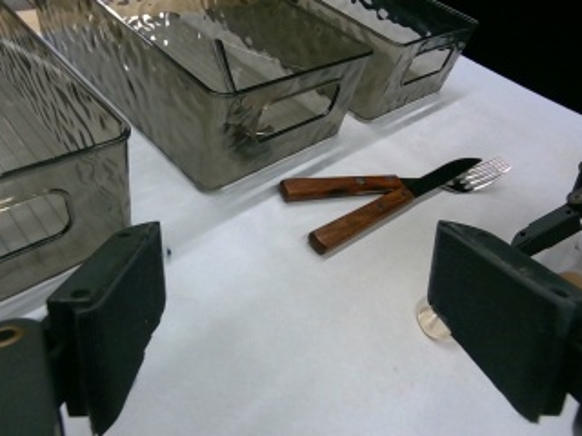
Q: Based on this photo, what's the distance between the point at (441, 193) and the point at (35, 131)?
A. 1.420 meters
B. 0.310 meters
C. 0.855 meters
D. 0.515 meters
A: B
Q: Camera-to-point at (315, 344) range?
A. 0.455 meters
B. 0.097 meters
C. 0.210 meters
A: C
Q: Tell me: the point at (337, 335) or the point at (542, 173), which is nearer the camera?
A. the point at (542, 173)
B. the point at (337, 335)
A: B
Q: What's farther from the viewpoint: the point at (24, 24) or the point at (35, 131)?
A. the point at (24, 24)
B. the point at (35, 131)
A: B
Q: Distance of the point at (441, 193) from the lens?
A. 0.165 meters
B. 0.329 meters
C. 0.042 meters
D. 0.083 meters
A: B
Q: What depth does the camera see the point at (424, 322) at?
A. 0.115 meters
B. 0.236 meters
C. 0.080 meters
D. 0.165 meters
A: B
